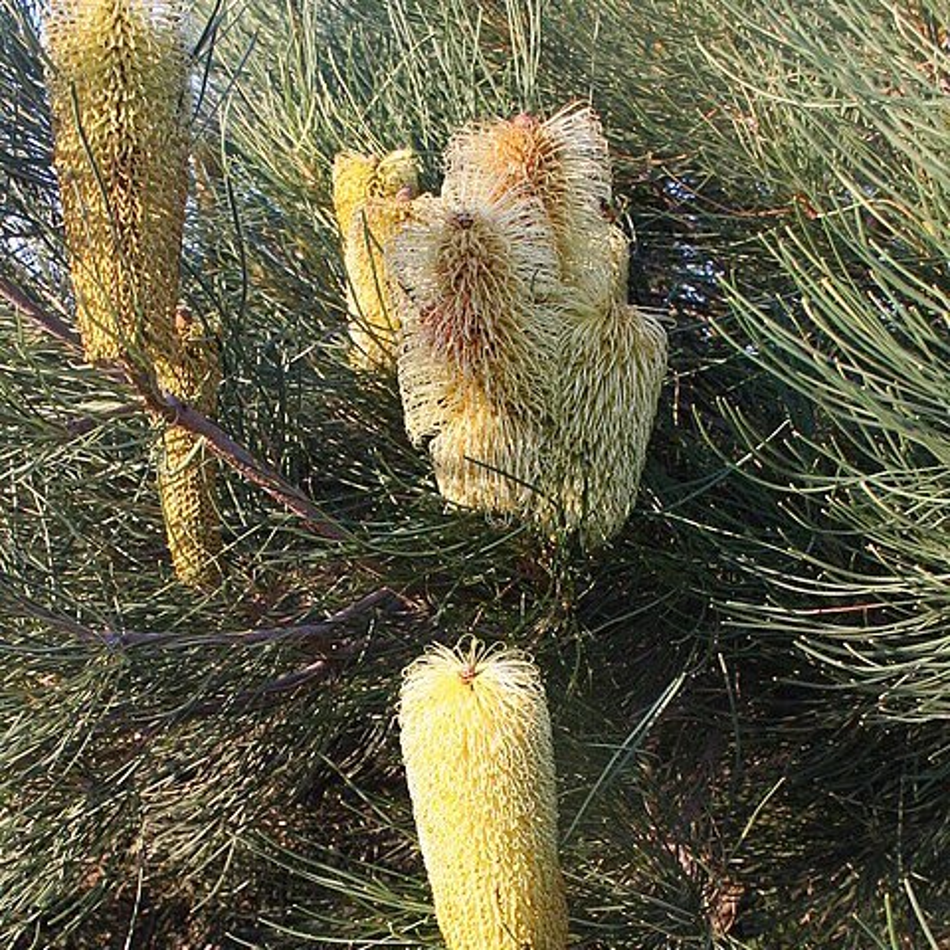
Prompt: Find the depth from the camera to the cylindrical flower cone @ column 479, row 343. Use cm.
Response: 85.2 cm

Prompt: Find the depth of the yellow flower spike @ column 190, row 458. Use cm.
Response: 92.3 cm

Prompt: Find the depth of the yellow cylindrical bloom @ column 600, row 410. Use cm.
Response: 87.6 cm

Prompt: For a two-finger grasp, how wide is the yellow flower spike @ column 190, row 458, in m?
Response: 0.028 m

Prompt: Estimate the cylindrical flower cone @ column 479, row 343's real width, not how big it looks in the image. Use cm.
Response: 6.6 cm

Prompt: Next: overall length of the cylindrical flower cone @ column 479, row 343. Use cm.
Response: 13.7 cm

